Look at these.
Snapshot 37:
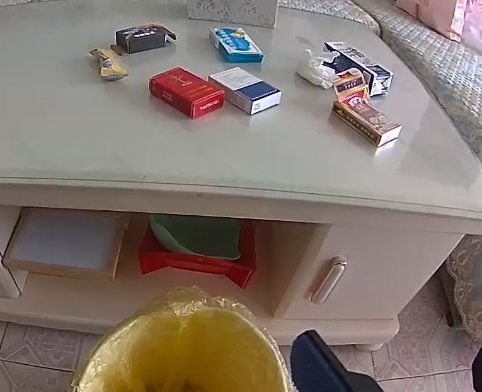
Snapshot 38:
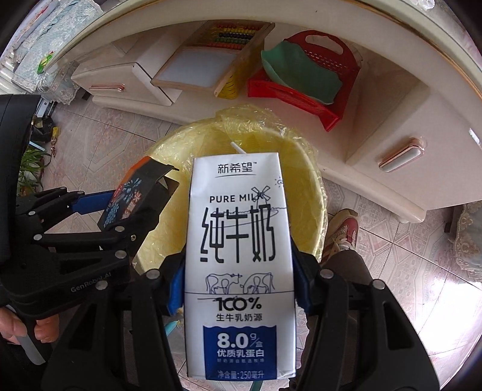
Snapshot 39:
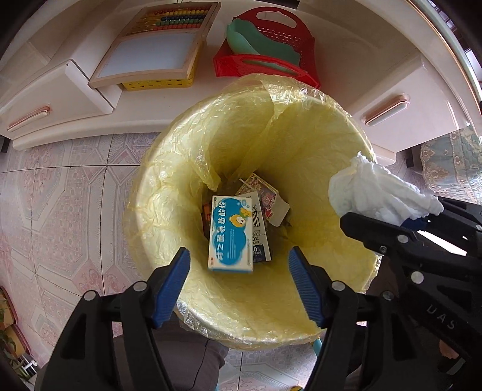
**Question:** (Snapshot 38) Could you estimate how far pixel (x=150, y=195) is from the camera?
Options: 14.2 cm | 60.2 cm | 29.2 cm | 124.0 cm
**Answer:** 14.2 cm

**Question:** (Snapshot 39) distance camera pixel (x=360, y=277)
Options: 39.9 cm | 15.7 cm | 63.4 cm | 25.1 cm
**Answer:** 15.7 cm

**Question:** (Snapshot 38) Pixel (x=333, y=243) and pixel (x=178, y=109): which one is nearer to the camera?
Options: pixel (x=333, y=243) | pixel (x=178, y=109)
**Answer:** pixel (x=333, y=243)

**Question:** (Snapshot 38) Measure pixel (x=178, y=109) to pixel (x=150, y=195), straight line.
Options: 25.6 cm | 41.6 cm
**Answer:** 41.6 cm

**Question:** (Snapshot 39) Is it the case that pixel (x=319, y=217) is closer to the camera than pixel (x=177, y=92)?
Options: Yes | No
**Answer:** Yes

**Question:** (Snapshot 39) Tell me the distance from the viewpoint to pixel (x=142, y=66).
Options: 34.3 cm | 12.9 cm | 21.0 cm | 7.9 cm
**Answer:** 21.0 cm

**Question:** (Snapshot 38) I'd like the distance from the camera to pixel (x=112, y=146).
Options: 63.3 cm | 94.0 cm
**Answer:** 63.3 cm

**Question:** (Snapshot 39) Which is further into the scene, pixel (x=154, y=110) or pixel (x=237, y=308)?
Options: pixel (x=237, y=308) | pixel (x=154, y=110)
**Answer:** pixel (x=154, y=110)

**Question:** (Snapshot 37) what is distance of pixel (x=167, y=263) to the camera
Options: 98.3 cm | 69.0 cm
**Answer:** 69.0 cm

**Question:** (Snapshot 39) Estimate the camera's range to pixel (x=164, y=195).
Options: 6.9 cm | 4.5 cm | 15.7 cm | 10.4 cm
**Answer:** 15.7 cm

